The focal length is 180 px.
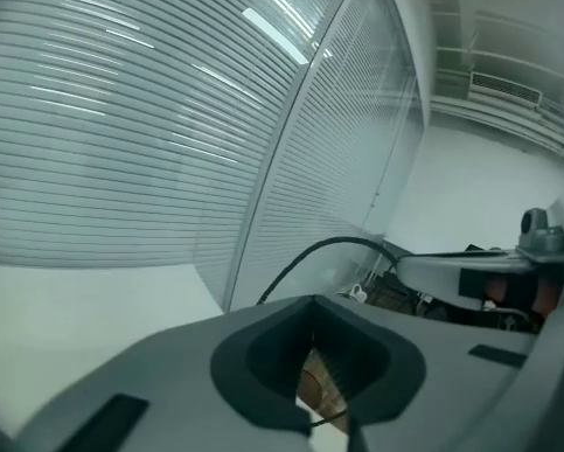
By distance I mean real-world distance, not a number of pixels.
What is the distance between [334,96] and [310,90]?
0.15 meters

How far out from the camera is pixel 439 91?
4.262 feet

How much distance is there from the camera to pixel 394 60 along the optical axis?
0.69 meters

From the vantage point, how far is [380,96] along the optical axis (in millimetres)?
761

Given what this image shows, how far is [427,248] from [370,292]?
911 millimetres

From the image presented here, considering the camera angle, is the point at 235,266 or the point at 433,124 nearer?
the point at 235,266

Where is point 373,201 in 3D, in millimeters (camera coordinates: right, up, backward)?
(732, 194, -1273)

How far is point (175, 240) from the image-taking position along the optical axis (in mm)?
471

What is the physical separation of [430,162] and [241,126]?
2.39m

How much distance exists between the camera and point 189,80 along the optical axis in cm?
31.1

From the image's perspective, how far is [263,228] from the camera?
645mm

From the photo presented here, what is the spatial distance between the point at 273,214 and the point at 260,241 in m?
0.11

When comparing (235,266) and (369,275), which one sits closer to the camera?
(235,266)

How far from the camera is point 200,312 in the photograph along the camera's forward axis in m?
0.35

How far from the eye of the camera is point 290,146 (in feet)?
1.85

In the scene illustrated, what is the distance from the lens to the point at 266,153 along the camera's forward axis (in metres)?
0.54

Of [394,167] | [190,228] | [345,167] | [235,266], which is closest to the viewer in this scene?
[190,228]

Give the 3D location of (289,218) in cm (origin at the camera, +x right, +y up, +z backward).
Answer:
(2.8, 2.9, -71.9)

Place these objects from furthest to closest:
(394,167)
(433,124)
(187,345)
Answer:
(433,124), (394,167), (187,345)

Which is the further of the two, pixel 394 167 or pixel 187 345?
pixel 394 167

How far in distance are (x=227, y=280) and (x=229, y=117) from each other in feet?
1.83

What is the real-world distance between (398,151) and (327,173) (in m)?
1.05

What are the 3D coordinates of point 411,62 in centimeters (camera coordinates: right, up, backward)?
(96.8, 129.4, -79.3)
